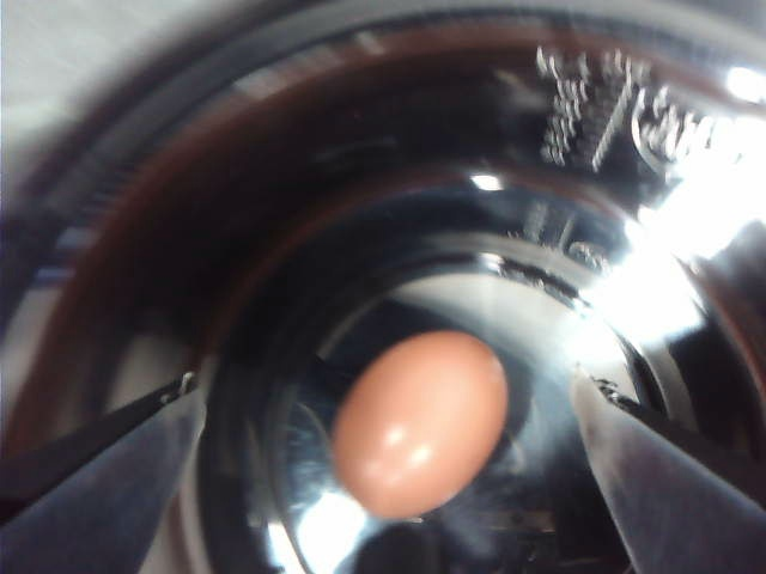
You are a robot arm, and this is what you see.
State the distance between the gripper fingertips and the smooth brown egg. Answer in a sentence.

Measured from the fingertips, the smooth brown egg is 1.4 cm away.

